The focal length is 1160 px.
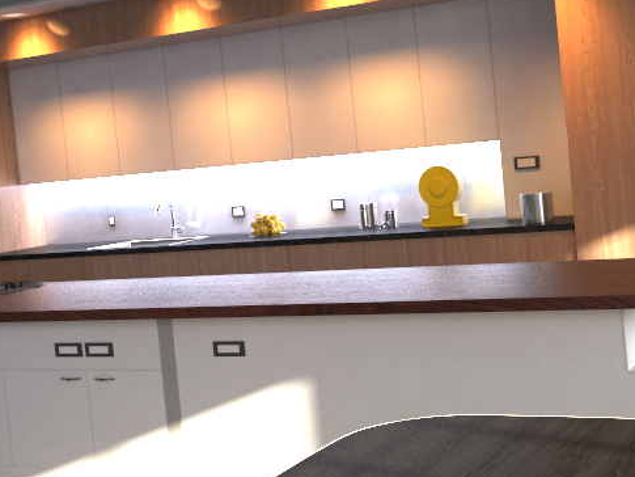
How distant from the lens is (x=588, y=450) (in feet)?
7.52

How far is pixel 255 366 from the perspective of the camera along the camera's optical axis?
5049 millimetres

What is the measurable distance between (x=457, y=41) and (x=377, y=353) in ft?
10.1

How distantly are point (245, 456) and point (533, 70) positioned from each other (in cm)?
321

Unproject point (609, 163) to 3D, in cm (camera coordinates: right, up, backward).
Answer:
(160, 41, -635)

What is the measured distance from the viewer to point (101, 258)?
26.3 feet

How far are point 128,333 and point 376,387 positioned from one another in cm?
125

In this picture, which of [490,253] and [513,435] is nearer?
[513,435]

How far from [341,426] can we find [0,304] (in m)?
2.01

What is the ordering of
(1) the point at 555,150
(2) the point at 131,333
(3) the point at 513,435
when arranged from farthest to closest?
(1) the point at 555,150 → (2) the point at 131,333 → (3) the point at 513,435

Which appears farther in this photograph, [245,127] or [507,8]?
[245,127]

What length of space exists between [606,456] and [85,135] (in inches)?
272

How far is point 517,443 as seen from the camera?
2389 millimetres

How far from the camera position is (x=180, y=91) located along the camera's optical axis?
27.0 ft

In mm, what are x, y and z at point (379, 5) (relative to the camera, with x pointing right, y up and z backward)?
(379, 1439, -7131)

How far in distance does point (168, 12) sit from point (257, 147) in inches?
43.8

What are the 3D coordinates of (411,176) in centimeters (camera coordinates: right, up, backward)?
(63, 42, -774)

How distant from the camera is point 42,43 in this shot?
805cm

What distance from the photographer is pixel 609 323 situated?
14.2ft

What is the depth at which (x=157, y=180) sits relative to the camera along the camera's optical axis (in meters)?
8.68

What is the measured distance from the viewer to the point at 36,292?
629 cm

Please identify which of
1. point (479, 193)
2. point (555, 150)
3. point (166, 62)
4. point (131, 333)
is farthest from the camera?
point (166, 62)

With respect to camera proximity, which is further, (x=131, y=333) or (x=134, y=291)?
(x=134, y=291)
